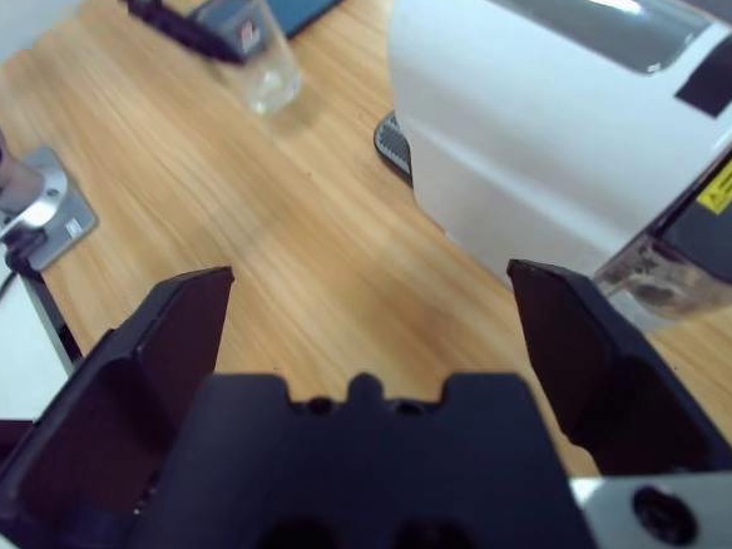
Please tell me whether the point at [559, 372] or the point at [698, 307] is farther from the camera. the point at [698, 307]
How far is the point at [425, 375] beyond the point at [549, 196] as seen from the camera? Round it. approx. 12 centimeters
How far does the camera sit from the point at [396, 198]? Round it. approx. 41 centimeters
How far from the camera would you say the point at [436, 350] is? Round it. approx. 35 centimeters
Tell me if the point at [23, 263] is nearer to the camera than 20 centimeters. no
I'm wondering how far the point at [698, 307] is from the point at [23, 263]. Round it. approx. 67 centimeters
